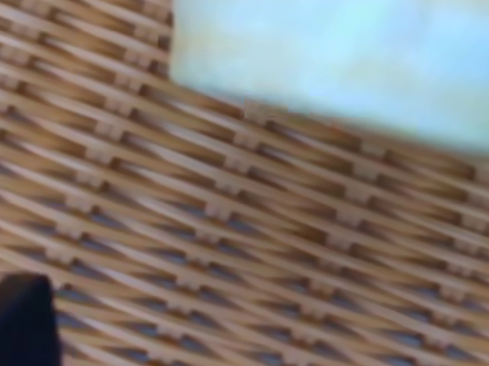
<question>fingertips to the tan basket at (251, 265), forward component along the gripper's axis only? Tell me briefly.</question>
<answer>Estimated 4.0 centimeters.</answer>
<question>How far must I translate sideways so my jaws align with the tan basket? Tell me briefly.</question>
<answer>Approximately 2.0 centimeters to the left.</answer>
